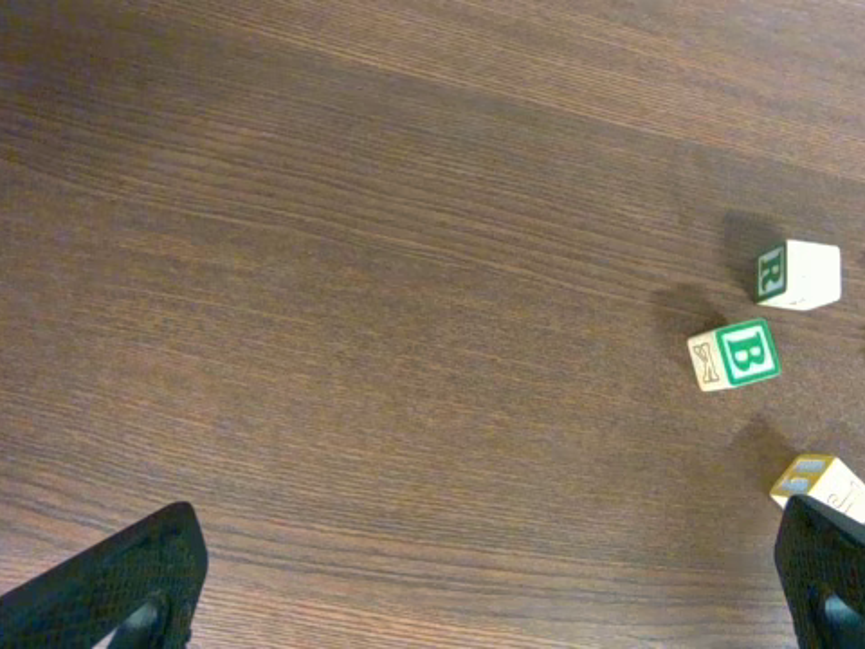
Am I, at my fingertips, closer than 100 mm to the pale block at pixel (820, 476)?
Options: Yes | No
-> No
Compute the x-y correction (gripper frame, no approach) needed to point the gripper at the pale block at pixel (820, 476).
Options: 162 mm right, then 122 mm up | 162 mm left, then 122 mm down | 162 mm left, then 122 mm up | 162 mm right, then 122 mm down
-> 162 mm right, then 122 mm down
